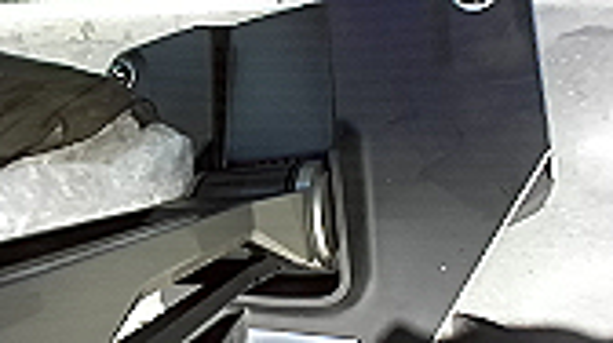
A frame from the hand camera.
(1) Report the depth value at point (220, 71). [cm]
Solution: 50.4 centimeters
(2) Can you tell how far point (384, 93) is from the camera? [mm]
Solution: 389 millimeters
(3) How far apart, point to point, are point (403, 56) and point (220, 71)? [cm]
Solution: 27.2 centimeters
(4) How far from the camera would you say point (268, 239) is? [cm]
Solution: 29.1 centimeters
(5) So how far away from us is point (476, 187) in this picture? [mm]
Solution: 357 millimeters
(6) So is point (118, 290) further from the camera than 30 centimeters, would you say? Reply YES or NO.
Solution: NO
